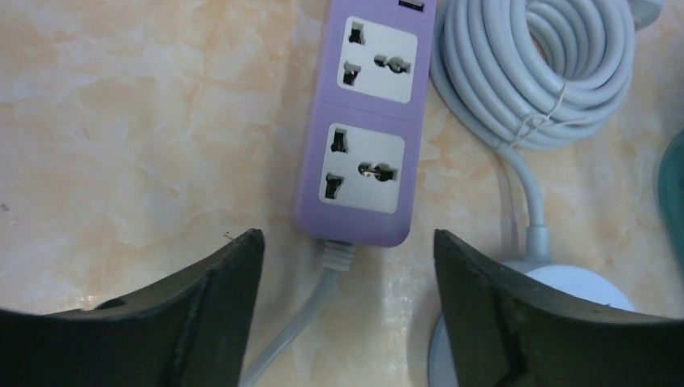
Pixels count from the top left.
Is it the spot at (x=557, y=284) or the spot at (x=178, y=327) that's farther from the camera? The spot at (x=557, y=284) is farther.
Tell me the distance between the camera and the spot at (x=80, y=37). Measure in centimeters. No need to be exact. Its depth is about 16 cm.
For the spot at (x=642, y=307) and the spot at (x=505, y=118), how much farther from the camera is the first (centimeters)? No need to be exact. Looks like 4 cm.
